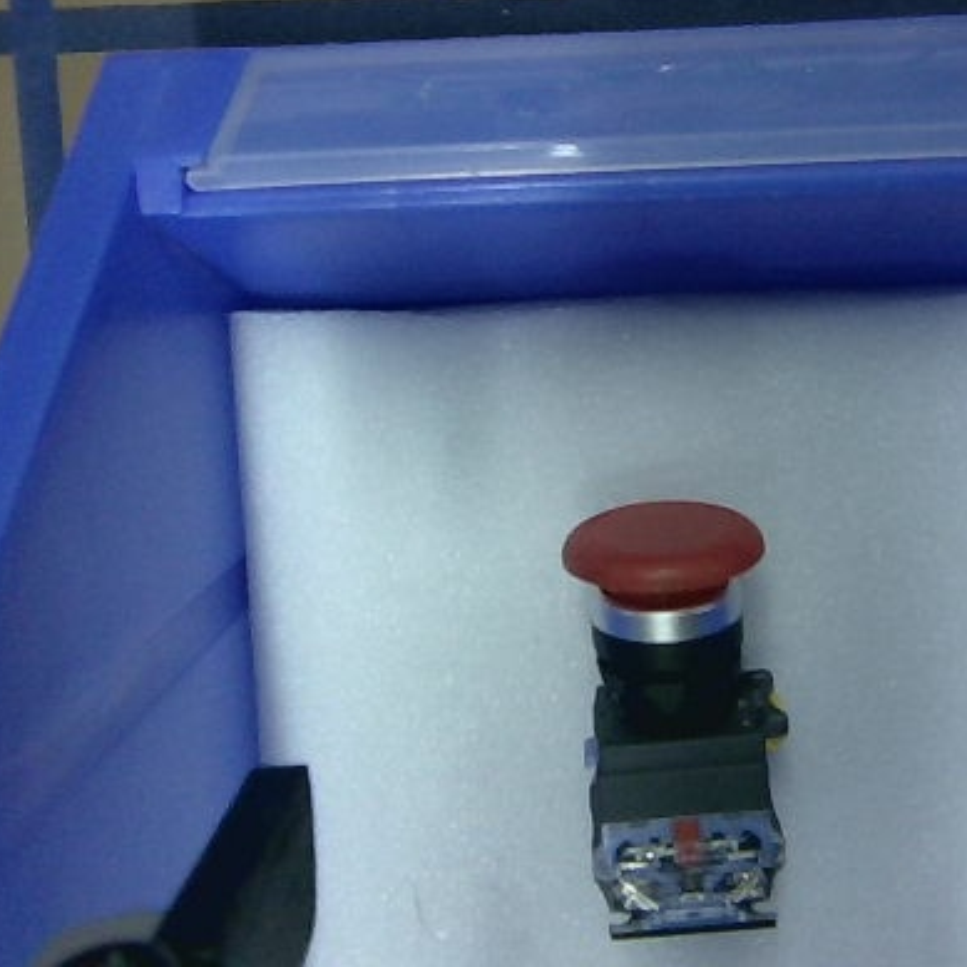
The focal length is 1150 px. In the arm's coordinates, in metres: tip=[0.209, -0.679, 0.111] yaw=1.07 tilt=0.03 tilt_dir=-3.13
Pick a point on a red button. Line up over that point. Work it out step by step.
Red button: pixel (655, 555)
Spot straight below the gripper: (660, 665)
Offset right in the image ≈ -0.001 m
Offset up in the image ≈ 0.020 m
Image right, in the arm's axes = (cos(yaw), sin(yaw)) = (cos(1.07), sin(1.07)) = (0.480, 0.877)
Image up, in the arm's axes = (-sin(yaw), cos(yaw)) = (-0.877, 0.480)
Move = offset right × image right + offset up × image up = -0.001 × (0.480, 0.877) + 0.020 × (-0.877, 0.480) = (-0.018, 0.009) m
Target = tip + move = (0.209, -0.679) + (-0.018, 0.009) = (0.191, -0.670) m
Length of the move = √((-0.018)² + 0.009²) = 0.02012 m
Already lined up (within 0.02 m)? 0.02012 ≥ 0.02, so no
